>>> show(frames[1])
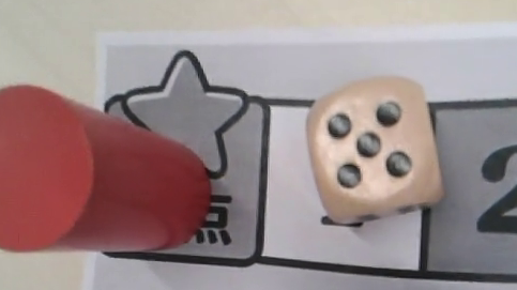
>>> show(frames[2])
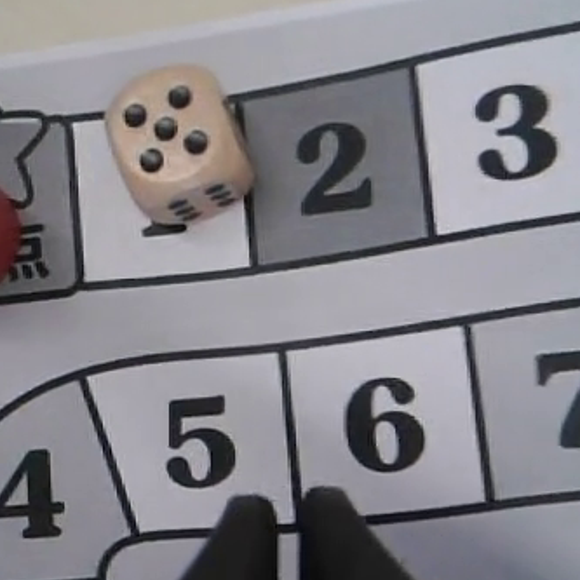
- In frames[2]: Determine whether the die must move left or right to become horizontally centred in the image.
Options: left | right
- right
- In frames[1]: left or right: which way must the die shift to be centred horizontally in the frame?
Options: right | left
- left
